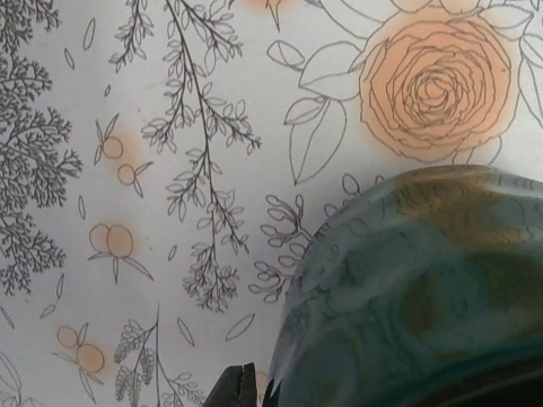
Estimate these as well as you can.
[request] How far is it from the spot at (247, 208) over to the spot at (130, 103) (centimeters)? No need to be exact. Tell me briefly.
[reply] ~5 centimetres
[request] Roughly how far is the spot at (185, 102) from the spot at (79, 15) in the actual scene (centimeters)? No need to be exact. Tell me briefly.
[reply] About 4 centimetres apart.
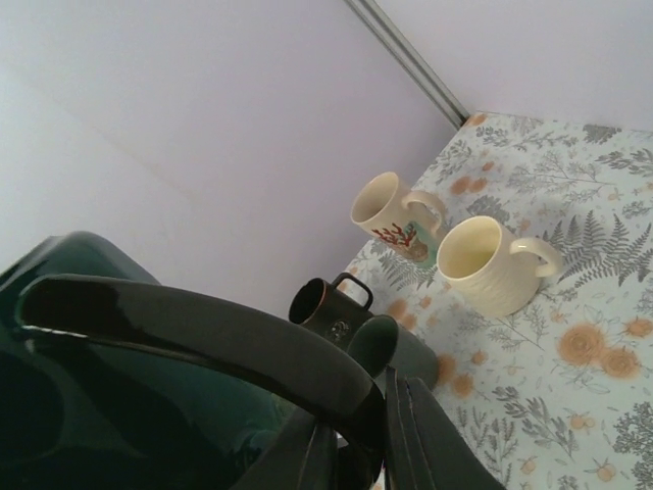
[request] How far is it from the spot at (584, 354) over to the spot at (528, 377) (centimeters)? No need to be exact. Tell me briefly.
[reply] ~6 centimetres
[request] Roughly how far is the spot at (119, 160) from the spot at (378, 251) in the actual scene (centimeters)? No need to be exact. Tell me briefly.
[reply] About 46 centimetres apart.
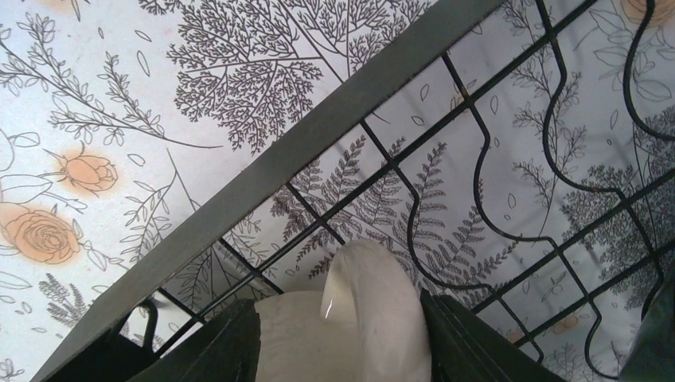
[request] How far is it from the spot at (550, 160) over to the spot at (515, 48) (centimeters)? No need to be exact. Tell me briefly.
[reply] ~6 centimetres
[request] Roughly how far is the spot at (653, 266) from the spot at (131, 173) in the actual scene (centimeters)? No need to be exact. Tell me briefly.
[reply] About 29 centimetres apart.
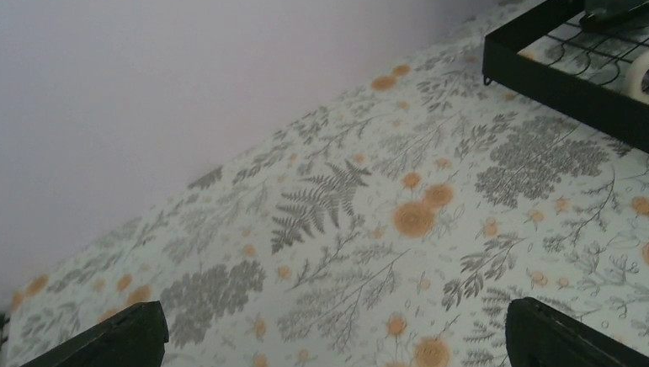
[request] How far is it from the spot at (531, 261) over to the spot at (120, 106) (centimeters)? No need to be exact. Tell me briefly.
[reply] ~47 centimetres
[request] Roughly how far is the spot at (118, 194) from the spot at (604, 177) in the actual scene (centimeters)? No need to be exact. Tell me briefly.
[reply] About 58 centimetres apart.
